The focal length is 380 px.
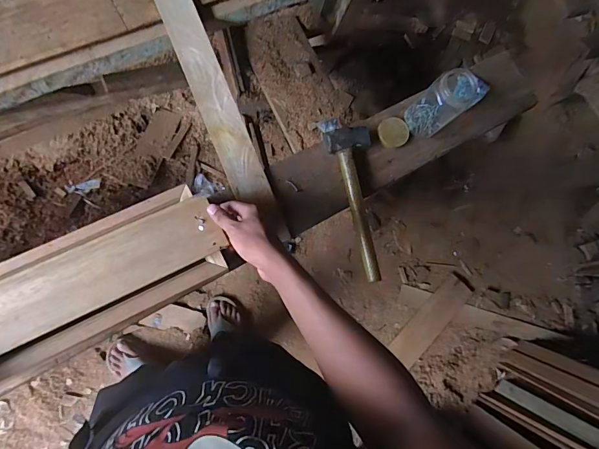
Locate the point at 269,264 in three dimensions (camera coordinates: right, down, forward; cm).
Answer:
(-4.0, 5.3, 50.0)

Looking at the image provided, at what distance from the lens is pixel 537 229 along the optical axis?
5.057 feet

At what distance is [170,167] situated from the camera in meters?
1.377

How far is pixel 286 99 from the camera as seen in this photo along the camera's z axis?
1015 millimetres

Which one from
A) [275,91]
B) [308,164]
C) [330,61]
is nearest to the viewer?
[308,164]

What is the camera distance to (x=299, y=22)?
1.064m

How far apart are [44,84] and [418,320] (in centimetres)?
133.7

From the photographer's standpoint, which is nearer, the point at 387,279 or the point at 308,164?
the point at 308,164

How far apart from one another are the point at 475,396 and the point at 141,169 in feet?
4.849

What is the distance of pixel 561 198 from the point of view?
5.083 feet

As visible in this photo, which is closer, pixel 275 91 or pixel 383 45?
pixel 275 91

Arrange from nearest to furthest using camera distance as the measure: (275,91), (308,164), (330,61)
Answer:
(308,164) < (275,91) < (330,61)

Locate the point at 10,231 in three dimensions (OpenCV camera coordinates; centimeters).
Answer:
(-96.3, 2.5, 126.6)

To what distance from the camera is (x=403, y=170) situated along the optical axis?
768 mm

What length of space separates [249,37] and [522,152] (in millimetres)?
1207

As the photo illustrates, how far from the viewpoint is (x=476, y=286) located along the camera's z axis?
1480mm

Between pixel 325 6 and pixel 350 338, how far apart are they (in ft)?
3.139

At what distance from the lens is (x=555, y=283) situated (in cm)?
152.5

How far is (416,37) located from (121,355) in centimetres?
159.5

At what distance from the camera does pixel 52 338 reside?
0.519 meters

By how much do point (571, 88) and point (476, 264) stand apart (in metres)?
0.769

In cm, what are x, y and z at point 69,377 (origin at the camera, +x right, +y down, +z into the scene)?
(-75.8, 50.4, 125.2)
